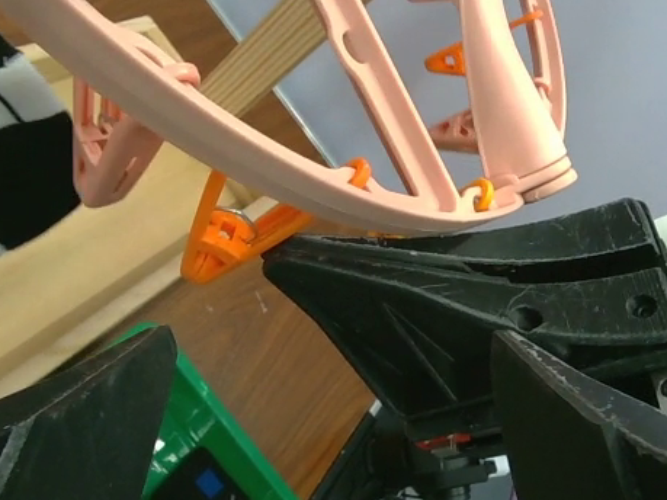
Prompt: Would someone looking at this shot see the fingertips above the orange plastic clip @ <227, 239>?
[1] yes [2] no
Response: 2

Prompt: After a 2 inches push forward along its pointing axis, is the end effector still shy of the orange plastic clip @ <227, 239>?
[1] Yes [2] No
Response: 2

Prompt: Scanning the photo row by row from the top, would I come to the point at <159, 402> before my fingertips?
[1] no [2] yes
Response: 1

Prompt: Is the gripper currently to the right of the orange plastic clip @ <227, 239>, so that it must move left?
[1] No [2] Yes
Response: 2

